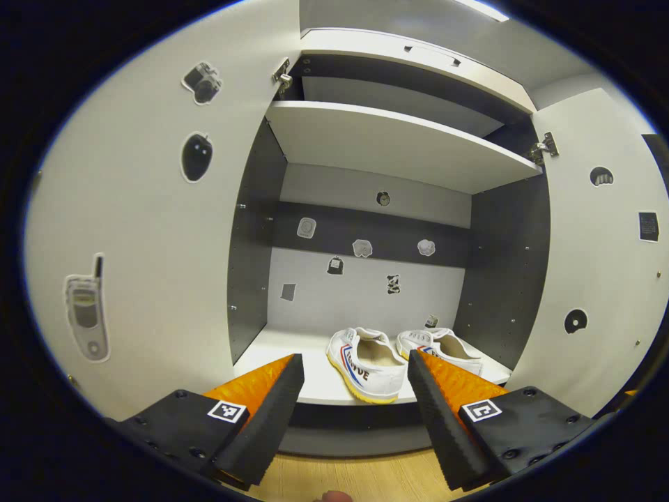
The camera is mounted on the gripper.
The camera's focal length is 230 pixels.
[INFO] depth reading for point column 492, row 245: 0.414 m
[INFO] point column 289, row 249 distance from viewpoint: 0.493 m
[INFO] dist point column 422, row 288 to point column 412, row 210: 0.215 m
[INFO] farther item, point column 262, row 378 vs point column 412, row 210: point column 412, row 210
[INFO] distance from point column 289, row 249 to point column 492, row 245: 0.463 m
